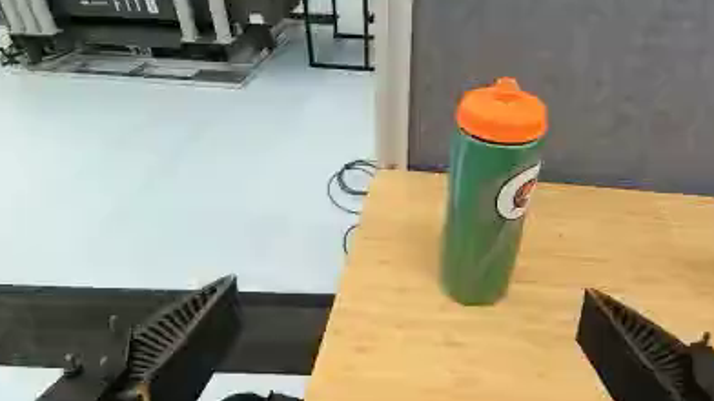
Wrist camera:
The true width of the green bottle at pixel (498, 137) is 6.7 centimeters.
